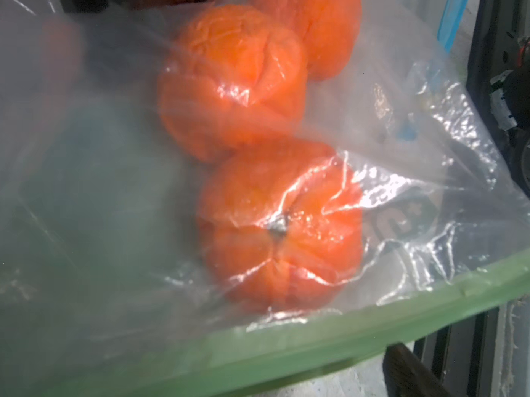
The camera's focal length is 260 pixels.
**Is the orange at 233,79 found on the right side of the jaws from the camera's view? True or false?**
false

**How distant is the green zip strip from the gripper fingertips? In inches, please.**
around 1.5 inches

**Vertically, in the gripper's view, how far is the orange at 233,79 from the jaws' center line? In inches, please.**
up 3.3 inches

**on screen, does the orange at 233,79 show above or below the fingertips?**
above

